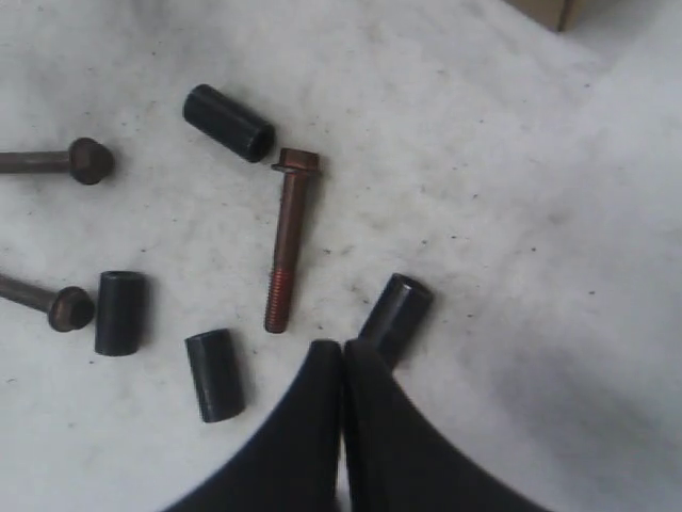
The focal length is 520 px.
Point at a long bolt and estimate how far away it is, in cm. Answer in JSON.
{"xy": [299, 165], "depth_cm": 19.4}
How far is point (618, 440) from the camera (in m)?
0.180
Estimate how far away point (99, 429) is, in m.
0.236
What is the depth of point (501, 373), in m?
0.190
